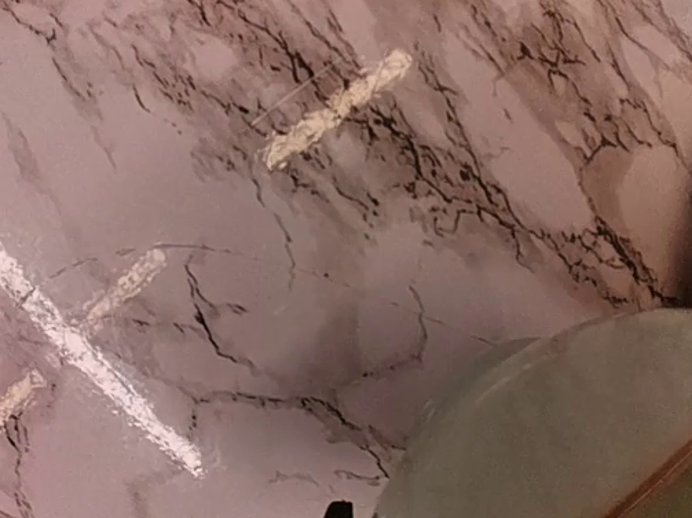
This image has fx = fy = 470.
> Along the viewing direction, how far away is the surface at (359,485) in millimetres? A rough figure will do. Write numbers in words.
One hundred thirty-five millimetres.
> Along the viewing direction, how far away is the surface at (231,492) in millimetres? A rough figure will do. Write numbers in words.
One hundred twenty-six millimetres.
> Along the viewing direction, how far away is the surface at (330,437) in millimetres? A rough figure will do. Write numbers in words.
One hundred thirty millimetres.
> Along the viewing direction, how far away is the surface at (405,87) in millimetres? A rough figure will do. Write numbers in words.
One hundred twenty millimetres.
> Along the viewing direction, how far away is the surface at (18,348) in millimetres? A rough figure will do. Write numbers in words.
One hundred five millimetres.
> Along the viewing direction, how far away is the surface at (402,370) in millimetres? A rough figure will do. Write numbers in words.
One hundred thirty-two millimetres.
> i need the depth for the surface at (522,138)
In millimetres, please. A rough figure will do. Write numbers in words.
One hundred thirty millimetres.
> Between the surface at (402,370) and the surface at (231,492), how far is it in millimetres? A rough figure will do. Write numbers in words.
Sixty-three millimetres.
